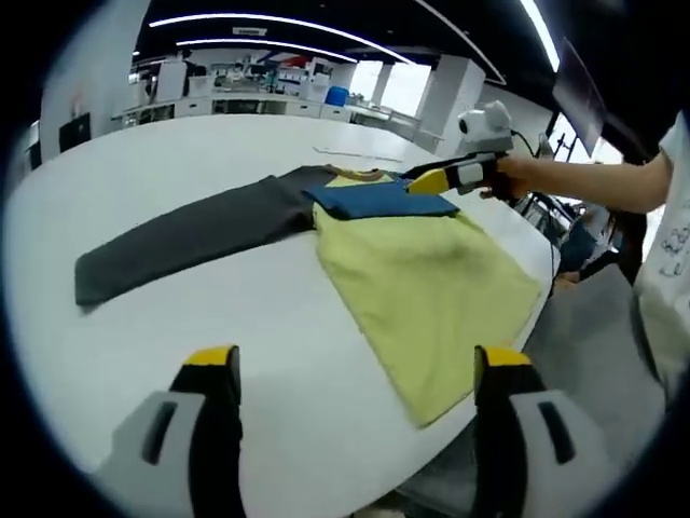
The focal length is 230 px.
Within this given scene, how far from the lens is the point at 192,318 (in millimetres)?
141

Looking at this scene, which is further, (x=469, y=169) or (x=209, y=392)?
(x=469, y=169)

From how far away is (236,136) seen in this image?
51.2cm

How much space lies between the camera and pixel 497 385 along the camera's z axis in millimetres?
71

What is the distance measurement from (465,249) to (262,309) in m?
0.314

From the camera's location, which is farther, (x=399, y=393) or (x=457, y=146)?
(x=457, y=146)

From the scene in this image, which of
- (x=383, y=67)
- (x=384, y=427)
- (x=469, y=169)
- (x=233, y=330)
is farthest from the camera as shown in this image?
(x=383, y=67)

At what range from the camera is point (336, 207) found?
311 mm

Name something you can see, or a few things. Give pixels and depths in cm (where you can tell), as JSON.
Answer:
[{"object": "blue sleeve", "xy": [382, 201], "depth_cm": 37.9}, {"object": "white table", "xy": [151, 163]}, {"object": "dark grey sleeve", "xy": [182, 239], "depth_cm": 19.4}]

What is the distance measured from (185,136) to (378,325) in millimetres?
702

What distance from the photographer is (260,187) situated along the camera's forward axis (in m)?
0.315

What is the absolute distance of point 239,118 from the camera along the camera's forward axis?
73.0 cm

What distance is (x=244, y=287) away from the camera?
182mm

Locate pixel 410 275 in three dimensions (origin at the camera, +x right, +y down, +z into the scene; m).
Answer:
(0.063, 0.023, 0.255)

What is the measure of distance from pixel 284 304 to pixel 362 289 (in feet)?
0.253

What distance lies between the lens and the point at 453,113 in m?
3.449

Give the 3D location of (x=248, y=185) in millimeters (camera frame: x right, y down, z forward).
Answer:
(-163, -108, 312)

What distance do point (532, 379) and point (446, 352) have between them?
12.6 cm
